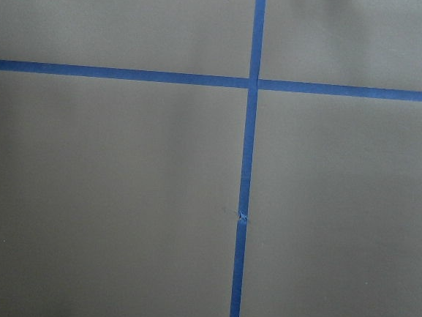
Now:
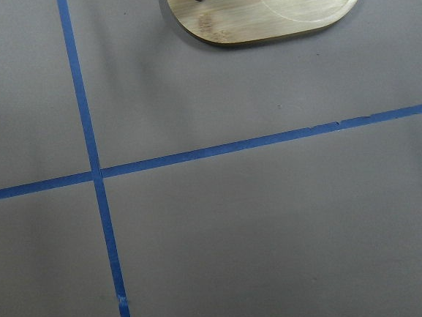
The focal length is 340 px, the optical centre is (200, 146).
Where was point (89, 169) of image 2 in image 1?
[247, 76]
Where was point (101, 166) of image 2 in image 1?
[260, 76]
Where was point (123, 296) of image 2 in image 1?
[245, 214]
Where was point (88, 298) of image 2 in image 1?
[210, 205]
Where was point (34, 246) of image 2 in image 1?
[171, 138]
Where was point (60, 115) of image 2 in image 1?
[233, 10]
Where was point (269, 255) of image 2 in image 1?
[400, 215]
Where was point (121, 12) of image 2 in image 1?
out of view
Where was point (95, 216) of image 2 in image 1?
[239, 126]
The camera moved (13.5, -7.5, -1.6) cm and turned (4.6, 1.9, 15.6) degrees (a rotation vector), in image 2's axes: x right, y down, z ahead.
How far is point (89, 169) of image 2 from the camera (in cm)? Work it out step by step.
In image 1: (247, 76)
Lens distortion: small
Corrected for the turn = (247, 76) rotated by (-4.6, -1.9, -15.6) degrees = (219, 96)
Shift in x = 219 − 89 = 130 px
Pixels from centre = 219 − 200 = 19 px
Depth = (focal length × move right − pixels from centre × move ahead) / shift = (340 × 13.5 − 19 × (-1.6)) / 130 = (4590 − (-30.4)) / 130 = 4620.4 / 130 = 35.5 cm
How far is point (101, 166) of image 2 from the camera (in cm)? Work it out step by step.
In image 1: (260, 76)
Lens distortion: small
Corrected for the turn = (260, 76) rotated by (-4.6, -1.9, -15.6) degrees = (231, 92)
Shift in x = 231 − 101 = 130 px
Pixels from centre = 231 − 200 = 31 px
Depth = (focal length × move right − pixels from centre × move ahead) / shift = (340 × 13.5 − 31 × (-1.6)) / 130 = (4590 − (-49.6)) / 130 = 4639.6 / 130 = 35.7 cm
